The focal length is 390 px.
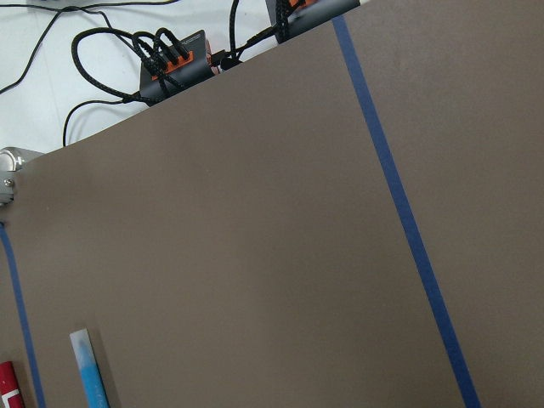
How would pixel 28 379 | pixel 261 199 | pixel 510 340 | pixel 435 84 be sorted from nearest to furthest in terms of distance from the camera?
pixel 510 340 → pixel 435 84 → pixel 261 199 → pixel 28 379

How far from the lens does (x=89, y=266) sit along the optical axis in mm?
393

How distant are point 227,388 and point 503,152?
29.2 centimetres

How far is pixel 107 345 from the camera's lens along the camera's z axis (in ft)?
1.252

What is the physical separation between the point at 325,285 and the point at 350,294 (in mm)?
21

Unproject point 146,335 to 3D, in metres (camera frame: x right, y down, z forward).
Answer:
(-0.118, 0.125, 0.368)

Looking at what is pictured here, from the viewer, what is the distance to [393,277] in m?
0.304

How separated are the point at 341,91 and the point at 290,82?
45 mm

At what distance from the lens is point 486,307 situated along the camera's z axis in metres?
0.283

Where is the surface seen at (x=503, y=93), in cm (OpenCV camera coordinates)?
(17.0, -8.1, 28.7)

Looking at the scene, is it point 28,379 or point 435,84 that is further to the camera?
point 28,379

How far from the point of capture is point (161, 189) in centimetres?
37.2

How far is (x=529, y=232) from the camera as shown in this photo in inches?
10.91

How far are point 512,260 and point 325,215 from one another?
139 mm

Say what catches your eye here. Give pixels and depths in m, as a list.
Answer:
- blue pen (89, 372): 0.373 m

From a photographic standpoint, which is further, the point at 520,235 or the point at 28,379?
the point at 28,379

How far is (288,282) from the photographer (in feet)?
1.081

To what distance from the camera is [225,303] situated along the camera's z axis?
34.6 cm
